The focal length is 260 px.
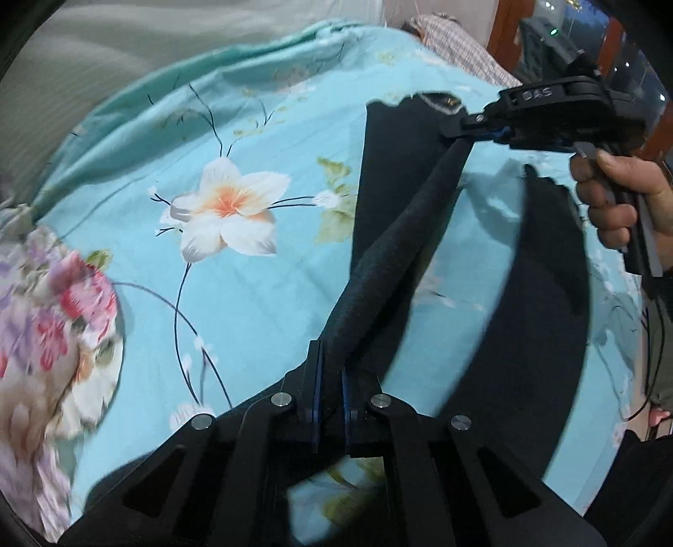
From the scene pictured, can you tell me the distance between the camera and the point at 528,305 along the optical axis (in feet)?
0.522

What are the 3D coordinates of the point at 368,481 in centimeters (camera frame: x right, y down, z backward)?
(2.2, 11.7, -11.8)

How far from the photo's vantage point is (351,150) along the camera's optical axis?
0.221 metres

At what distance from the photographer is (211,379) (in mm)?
141

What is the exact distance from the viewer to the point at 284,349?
0.155 metres

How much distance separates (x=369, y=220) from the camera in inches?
6.77

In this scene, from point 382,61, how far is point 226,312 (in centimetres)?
48.8

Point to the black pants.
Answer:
(396,253)

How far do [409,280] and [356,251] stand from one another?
0.042m

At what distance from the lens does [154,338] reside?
5.81 inches

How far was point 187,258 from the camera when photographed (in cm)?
17.6

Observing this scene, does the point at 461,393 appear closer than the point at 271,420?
No

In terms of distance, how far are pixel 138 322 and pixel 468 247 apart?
259mm

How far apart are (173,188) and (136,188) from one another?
0.137 feet

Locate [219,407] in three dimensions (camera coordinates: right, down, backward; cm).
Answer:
(-6.8, 7.6, -13.4)

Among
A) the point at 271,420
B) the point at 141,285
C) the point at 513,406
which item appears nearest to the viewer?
the point at 271,420

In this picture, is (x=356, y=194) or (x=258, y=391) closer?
(x=258, y=391)

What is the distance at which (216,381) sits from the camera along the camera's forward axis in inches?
5.57
